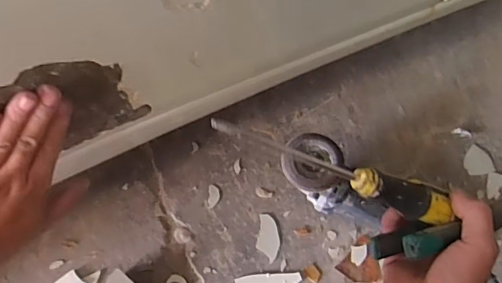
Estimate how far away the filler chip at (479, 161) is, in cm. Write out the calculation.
Endpoints: (463, 164), (494, 164)
Actual size ≈ 5.1 cm
Apparent size = 494 − 463 = 31 px
Focal length ≈ 460 px
Depth = focal length × actual size ÷ apparent size = 460 × 5.1 ÷ 31 = 75.7 cm
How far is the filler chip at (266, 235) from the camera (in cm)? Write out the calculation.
Endpoints: (274, 218), (269, 262)
Actual size ≈ 6.9 cm
Apparent size = √((274 − 269)² + (262 − 218)²) = 44 px
Depth = focal length × actual size ÷ apparent size = 460 × 6.9 ÷ 44 = 72.1 cm
